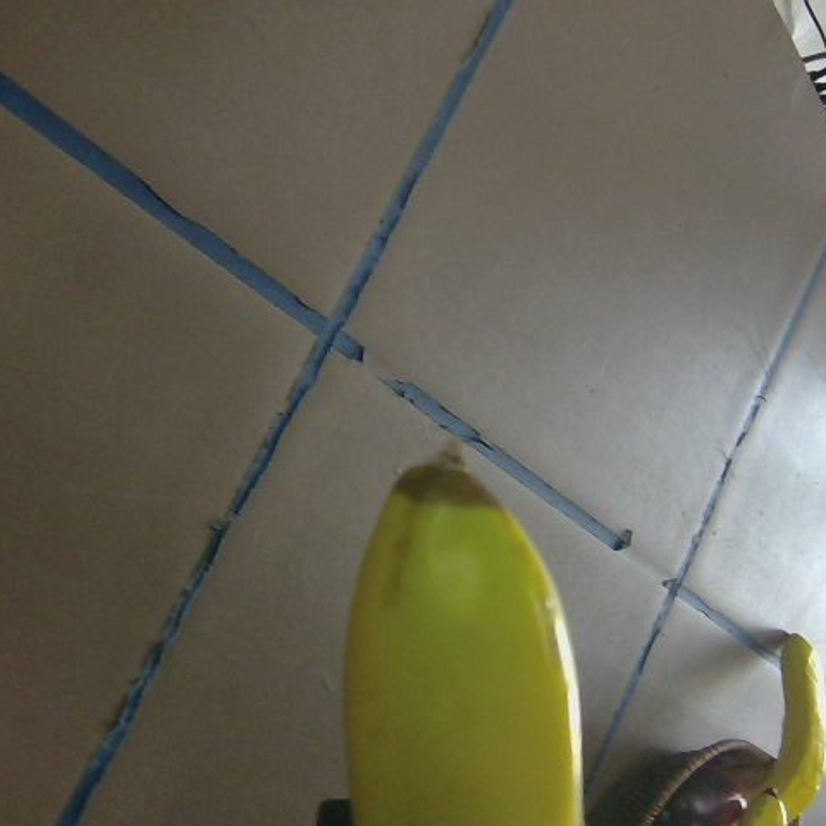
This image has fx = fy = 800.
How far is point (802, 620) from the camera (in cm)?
80.3
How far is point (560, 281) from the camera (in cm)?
49.9
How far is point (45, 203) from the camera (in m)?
0.314
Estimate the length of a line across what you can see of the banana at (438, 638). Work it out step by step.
Real size ≈ 3.9 cm
Edge pixels: (348, 638), (567, 638)
Apparent size = 567 − 348 = 219 px
